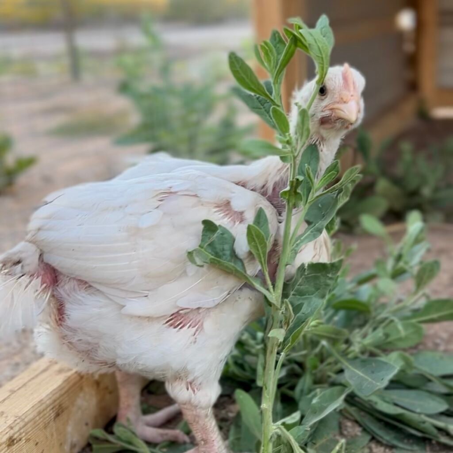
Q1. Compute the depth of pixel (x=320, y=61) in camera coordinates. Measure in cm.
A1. 59.7 cm

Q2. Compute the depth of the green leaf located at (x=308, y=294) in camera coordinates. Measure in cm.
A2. 64.3 cm

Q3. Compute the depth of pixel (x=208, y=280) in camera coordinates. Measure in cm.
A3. 65.1 cm

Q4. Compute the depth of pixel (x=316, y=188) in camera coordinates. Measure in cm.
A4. 62.6 cm

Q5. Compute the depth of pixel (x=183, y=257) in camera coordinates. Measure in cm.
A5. 64.7 cm

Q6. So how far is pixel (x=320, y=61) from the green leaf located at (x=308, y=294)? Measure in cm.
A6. 16.0 cm

